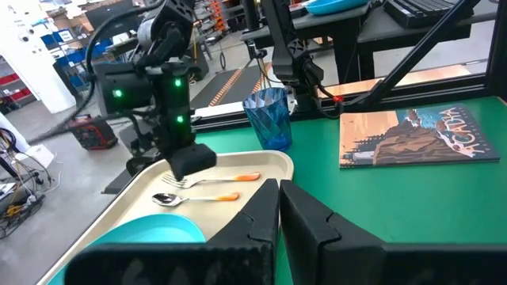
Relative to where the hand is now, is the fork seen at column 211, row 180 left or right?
Left
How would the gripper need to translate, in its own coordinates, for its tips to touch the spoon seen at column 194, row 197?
Left by 12.6 centimetres, down by 20.1 centimetres, forward by 32.1 centimetres
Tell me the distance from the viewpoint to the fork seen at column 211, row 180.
Approximately 51.4 centimetres
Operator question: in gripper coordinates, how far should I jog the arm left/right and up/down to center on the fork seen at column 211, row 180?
Left by 10.1 centimetres, down by 18.6 centimetres
